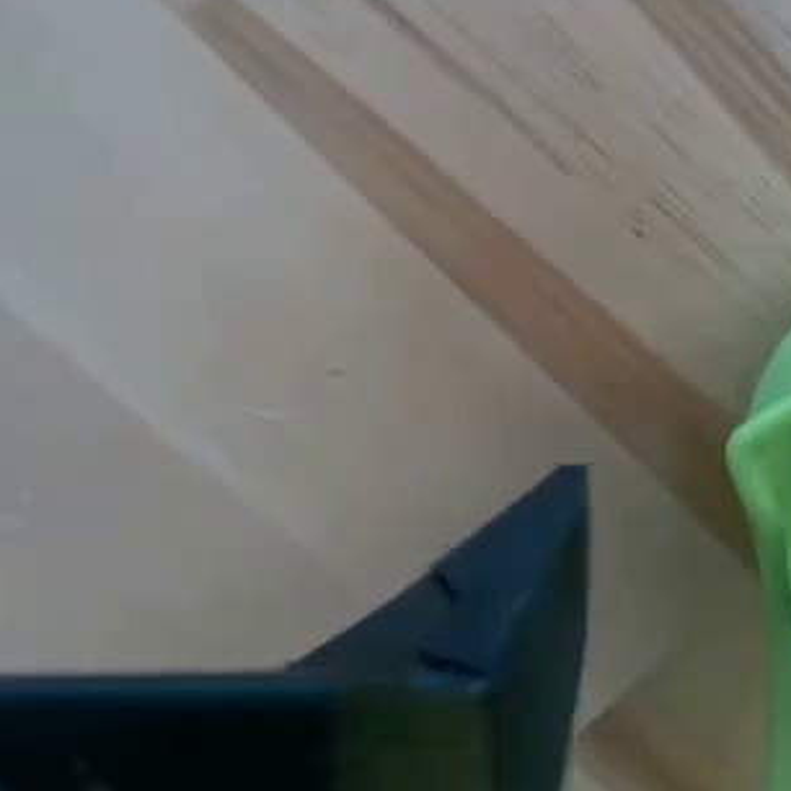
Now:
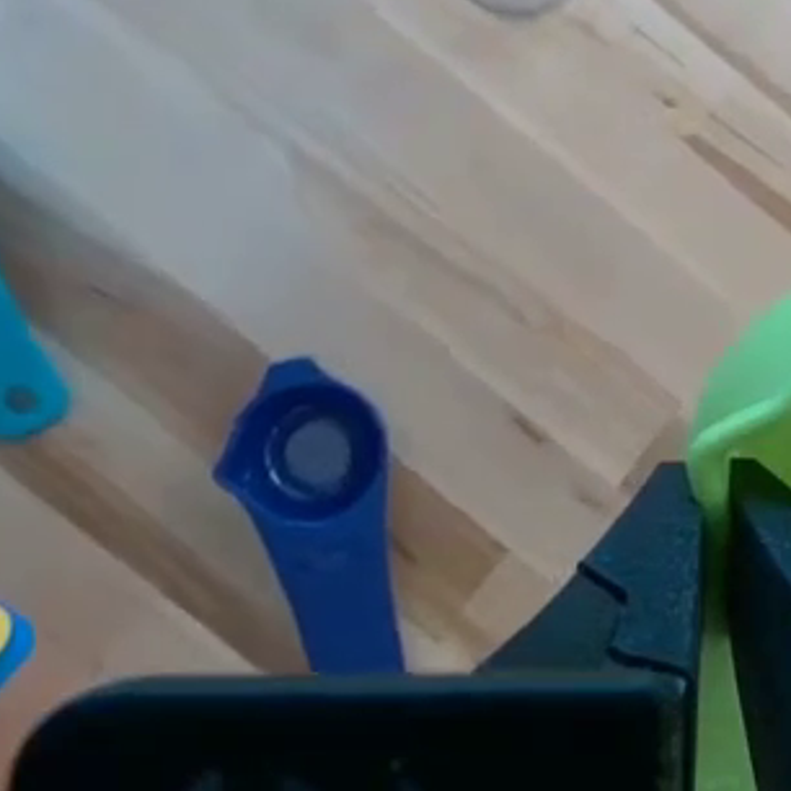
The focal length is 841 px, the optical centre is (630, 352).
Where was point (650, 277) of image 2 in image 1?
[53, 458]
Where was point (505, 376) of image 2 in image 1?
out of view
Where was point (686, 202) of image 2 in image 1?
[180, 231]
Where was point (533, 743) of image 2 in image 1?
on the gripper
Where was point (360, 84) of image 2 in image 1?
out of view
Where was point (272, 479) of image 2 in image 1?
out of view
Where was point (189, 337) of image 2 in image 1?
out of view
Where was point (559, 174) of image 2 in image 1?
out of view
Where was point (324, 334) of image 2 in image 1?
out of view
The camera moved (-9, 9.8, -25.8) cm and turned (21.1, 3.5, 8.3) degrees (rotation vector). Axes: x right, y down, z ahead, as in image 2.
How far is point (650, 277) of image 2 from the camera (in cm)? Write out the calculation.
In image 1: (53, 458)
Lens distortion: too large to triangulate
Estimated depth: about 35.4 cm
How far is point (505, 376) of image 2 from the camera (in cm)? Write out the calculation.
In image 1: out of view, so can't triangulate
Estimated depth: about 33.6 cm
